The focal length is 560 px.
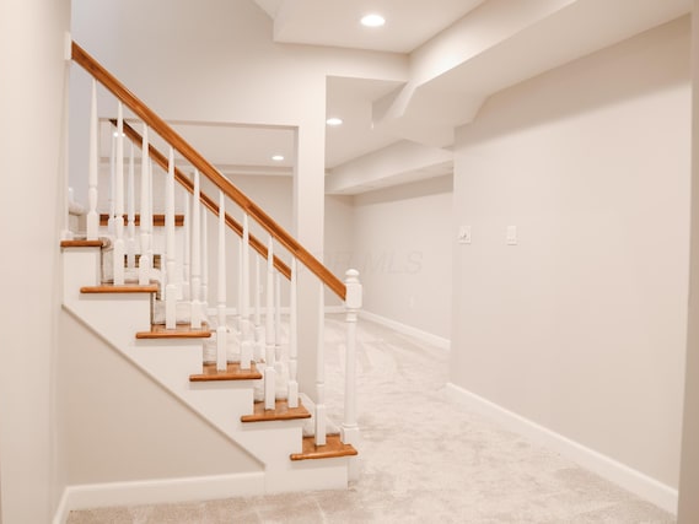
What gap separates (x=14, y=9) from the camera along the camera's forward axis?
1503 millimetres

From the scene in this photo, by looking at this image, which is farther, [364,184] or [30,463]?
[364,184]

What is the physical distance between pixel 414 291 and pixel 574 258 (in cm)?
411

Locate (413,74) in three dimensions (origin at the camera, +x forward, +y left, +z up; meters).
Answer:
(3.79, -0.43, 1.27)

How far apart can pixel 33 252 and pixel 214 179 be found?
2.84 feet

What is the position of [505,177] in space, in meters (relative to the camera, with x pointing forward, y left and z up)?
(3.62, -1.01, 0.55)

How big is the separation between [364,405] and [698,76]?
10.2ft

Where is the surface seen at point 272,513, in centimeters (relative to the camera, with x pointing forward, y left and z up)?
(233, 32, -105)

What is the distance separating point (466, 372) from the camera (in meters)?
4.07

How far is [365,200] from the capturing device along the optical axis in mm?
8901

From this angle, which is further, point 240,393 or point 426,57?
point 426,57

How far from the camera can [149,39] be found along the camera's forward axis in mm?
3554

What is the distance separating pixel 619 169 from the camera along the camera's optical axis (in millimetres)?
2742

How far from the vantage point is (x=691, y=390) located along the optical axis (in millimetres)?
1419

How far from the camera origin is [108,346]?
2.35 m

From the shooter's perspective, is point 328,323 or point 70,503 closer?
point 70,503

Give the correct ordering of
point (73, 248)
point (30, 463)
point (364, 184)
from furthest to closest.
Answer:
point (364, 184), point (73, 248), point (30, 463)

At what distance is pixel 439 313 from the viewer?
6.42m

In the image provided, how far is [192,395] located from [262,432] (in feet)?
1.16

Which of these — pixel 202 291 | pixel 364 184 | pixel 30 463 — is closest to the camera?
pixel 30 463

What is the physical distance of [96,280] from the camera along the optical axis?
91.9 inches

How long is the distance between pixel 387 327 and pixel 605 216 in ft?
17.1

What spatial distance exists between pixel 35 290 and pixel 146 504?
1125mm
